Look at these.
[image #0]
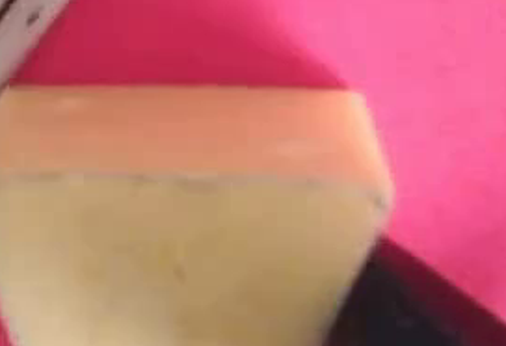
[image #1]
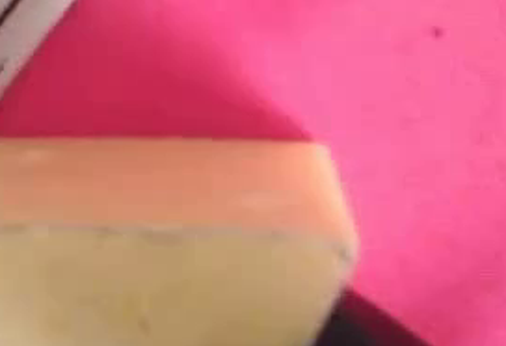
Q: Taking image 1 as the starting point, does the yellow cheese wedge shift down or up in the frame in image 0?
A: up
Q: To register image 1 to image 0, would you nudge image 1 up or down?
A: up
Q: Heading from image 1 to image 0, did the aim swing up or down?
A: down
